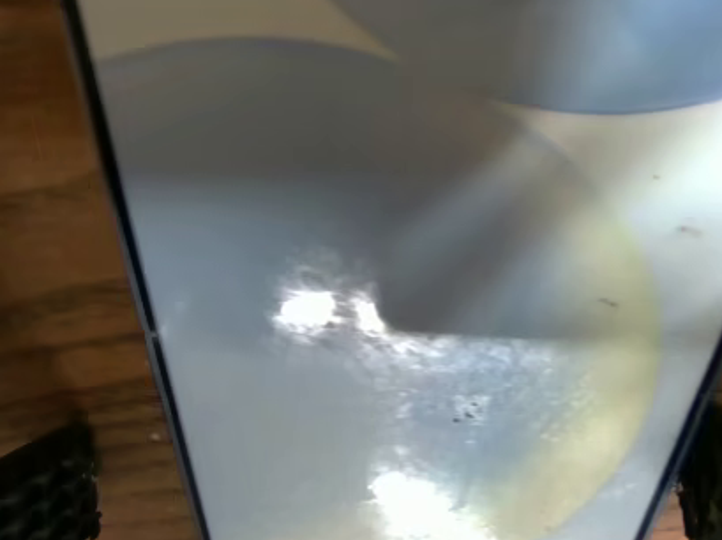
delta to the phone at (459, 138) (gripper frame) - Right 11 mm, then up 55 mm, then back 5 mm
